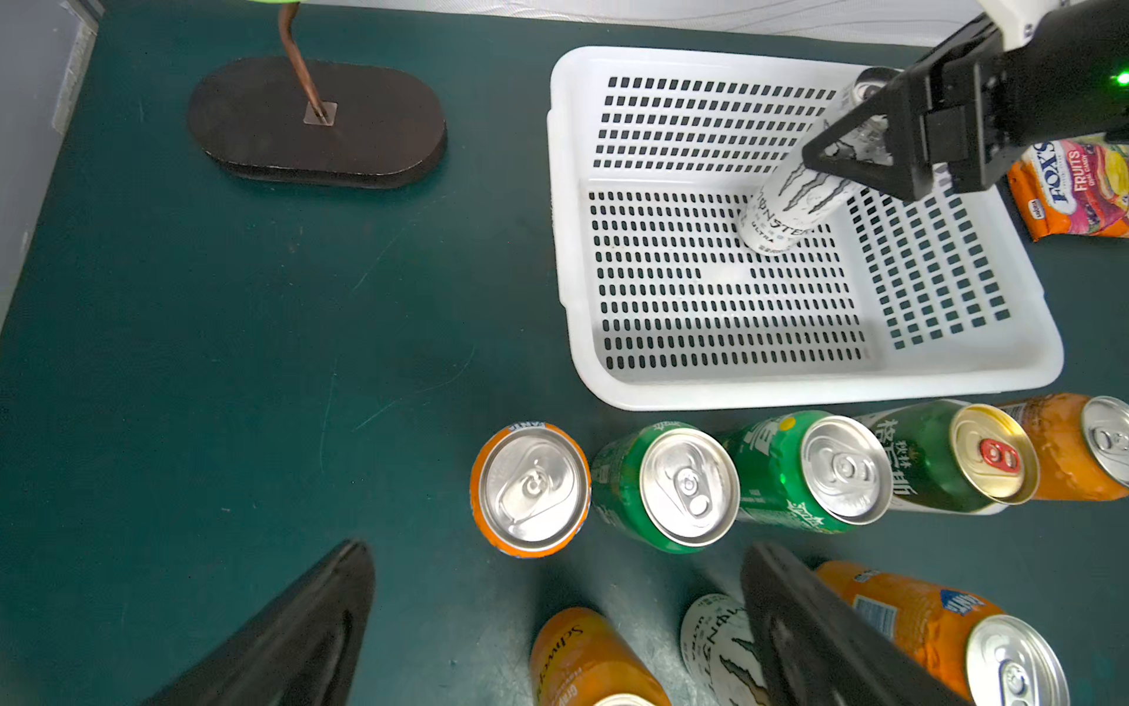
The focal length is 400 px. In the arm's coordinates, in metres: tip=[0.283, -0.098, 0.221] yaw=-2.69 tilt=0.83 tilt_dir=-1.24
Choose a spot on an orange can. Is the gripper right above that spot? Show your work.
Orange can: at (585, 670)
Spot straight below the gripper: (533, 532)
Offset right in the image ≈ 0.028 m
Offset up in the image ≈ -0.058 m
Image right, in the arm's axes = (cos(yaw), sin(yaw)) = (cos(-2.69), sin(-2.69)) = (-0.900, -0.436)
Image up, in the arm's axes = (-sin(yaw), cos(yaw)) = (0.436, -0.900)
Move = offset right × image right + offset up × image up = 0.028 × (-0.900, -0.436) + (-0.058) × (0.436, -0.900) = (-0.050, 0.040) m
Target = tip + move = (0.283, -0.098) + (-0.050, 0.040) = (0.233, -0.058) m
Length of the move = √((-0.050)² + 0.040²) = 0.064 m
Lined up (within 0.02 m)? 0.064 ≥ 0.02, so no
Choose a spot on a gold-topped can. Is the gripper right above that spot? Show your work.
Gold-topped can: at (962, 454)
Spot straight below the gripper: (533, 532)
Offset right in the image ≈ 0.249 m
Offset up in the image ≈ 0.035 m
Image right, in the arm's axes = (cos(yaw), sin(yaw)) = (cos(-2.69), sin(-2.69)) = (-0.900, -0.436)
Image up, in the arm's axes = (-sin(yaw), cos(yaw)) = (0.436, -0.900)
Move = offset right × image right + offset up × image up = 0.249 × (-0.900, -0.436) + 0.035 × (0.436, -0.900) = (-0.209, -0.140) m
Target = tip + move = (0.283, -0.098) + (-0.209, -0.140) = (0.074, -0.238) m
Length of the move = √((-0.209)² + (-0.140)²) = 0.252 m
Lined up (within 0.02 m)? 0.252 ≥ 0.02, so no
